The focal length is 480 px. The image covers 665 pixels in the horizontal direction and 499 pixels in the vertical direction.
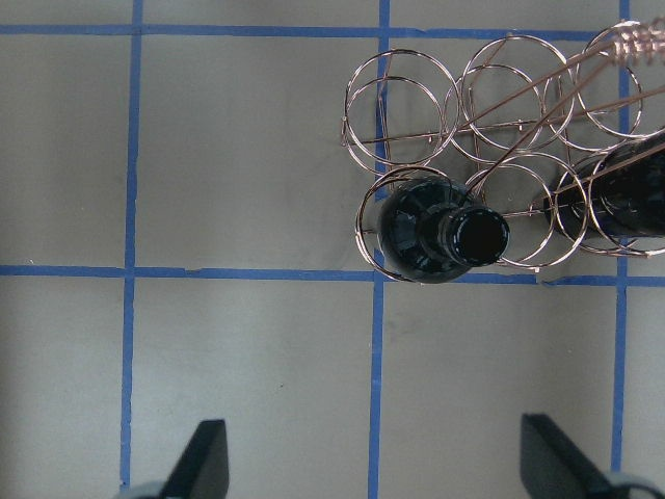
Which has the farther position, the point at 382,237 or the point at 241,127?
the point at 241,127

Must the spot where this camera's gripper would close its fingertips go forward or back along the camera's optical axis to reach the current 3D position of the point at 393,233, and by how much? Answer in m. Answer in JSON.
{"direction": "forward", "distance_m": 0.169}

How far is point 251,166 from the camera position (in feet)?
1.541

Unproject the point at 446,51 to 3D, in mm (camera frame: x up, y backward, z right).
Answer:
(190, -468, 105)

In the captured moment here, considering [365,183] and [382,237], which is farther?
[365,183]

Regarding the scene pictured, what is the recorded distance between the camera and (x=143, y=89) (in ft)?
1.542

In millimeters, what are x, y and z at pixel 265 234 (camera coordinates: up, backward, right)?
(12, -470, -72)

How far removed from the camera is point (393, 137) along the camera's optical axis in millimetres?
469

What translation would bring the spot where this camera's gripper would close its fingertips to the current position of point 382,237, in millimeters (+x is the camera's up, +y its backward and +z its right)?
(66, -182, 21)

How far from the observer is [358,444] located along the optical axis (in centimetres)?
47.0

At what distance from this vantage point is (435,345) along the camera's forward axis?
0.469 meters

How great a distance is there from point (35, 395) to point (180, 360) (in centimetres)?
14.8

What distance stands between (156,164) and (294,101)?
14.9 cm

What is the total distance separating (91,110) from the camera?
47.1cm

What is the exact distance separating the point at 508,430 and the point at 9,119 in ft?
1.898

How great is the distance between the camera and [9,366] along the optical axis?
18.59 inches

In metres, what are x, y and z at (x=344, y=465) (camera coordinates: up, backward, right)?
(-0.215, -0.471, 0.006)

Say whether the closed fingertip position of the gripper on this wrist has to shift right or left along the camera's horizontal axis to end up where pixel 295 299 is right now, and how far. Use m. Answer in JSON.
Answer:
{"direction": "left", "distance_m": 0.053}

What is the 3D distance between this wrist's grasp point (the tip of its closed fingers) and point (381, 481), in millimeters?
356

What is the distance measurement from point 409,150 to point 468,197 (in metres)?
0.162

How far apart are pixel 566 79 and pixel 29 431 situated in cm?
63.2

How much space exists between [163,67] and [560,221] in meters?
0.405

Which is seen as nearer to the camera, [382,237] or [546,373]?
[382,237]

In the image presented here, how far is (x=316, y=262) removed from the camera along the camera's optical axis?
47.0 centimetres

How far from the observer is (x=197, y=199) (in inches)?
18.52
